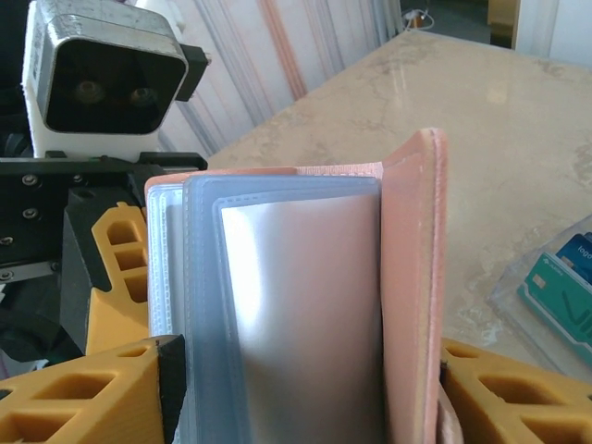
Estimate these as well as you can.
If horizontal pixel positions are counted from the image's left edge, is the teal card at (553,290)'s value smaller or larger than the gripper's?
larger

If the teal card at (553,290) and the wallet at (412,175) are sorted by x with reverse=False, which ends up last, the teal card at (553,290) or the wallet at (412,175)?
the teal card

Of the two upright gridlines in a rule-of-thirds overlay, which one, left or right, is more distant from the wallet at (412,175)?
left

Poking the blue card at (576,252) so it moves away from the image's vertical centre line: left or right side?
left

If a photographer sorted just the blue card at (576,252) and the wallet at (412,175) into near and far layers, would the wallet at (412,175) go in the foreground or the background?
the foreground

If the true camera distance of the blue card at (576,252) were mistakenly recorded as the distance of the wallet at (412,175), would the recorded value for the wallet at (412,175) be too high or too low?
too high

